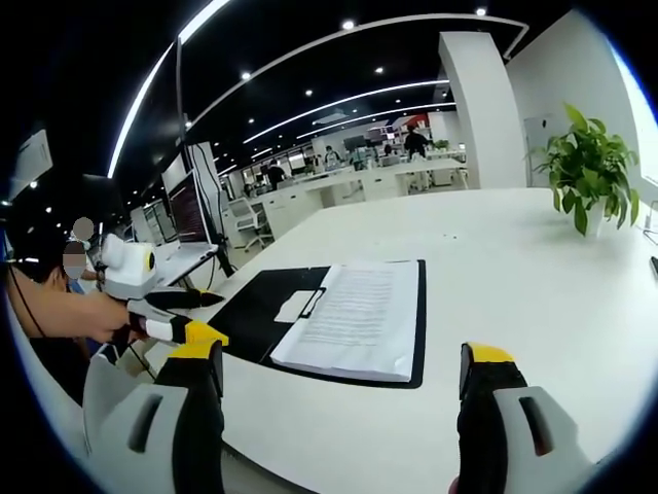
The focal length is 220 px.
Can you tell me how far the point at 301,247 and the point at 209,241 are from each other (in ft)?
1.073

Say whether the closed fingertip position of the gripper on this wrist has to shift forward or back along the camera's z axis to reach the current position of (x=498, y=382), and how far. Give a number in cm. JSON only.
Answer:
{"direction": "back", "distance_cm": 4.7}

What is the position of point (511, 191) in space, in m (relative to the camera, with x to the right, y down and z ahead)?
(0.855, -0.294, 0.786)

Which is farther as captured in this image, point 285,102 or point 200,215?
point 285,102

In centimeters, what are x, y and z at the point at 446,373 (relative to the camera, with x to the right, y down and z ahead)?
(13.8, 15.4, 21.9)

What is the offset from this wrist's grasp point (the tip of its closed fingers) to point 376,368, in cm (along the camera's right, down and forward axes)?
(4.6, 8.8, 12.1)

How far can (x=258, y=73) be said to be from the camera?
2123 mm

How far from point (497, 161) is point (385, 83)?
3414 millimetres

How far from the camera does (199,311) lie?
522mm

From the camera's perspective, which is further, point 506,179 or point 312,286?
point 506,179

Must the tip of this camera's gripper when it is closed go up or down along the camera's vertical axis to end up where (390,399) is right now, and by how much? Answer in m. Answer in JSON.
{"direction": "down", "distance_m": 0.116}

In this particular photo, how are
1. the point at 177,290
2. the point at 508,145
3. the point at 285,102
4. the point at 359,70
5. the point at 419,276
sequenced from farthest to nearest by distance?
the point at 285,102 → the point at 359,70 → the point at 508,145 → the point at 419,276 → the point at 177,290

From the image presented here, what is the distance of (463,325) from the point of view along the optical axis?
277 mm

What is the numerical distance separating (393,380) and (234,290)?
519 mm

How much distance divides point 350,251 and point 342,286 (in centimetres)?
19.5

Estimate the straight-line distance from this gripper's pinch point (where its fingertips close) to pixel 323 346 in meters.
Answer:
0.202

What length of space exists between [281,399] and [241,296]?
0.363 m

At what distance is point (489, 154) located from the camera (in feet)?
6.509

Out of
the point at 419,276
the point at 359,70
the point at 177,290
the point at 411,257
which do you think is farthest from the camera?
the point at 359,70

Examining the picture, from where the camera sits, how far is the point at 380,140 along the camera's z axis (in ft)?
15.327

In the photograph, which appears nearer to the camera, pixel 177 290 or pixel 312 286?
pixel 177 290

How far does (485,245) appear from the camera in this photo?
1.489ft

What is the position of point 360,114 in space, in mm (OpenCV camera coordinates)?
(652, -3944, 5344)

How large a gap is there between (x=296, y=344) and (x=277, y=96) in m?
4.776

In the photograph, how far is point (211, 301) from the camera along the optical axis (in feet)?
0.920

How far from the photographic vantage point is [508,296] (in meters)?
0.286

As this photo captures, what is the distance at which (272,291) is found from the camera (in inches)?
20.82
